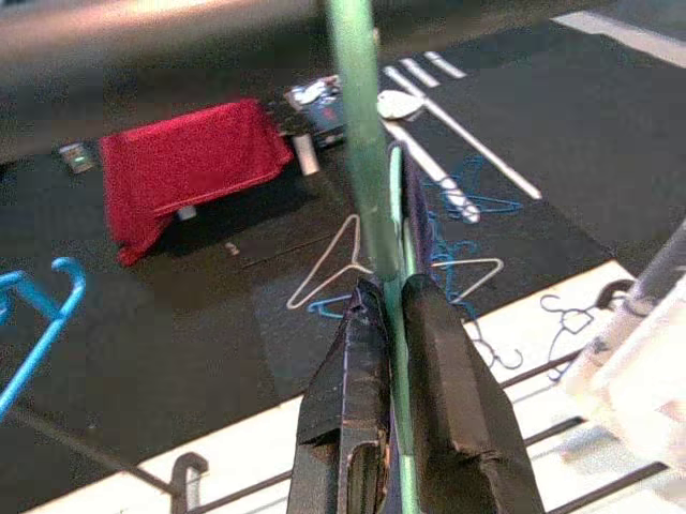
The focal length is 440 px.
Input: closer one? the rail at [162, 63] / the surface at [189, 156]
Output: the rail at [162, 63]
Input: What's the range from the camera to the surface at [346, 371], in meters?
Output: about 0.072 m
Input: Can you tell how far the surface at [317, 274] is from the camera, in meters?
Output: about 1.121 m
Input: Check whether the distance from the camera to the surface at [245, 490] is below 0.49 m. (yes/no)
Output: no
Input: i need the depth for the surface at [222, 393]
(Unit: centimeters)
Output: about 94.4 cm
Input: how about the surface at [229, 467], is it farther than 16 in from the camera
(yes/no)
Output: yes
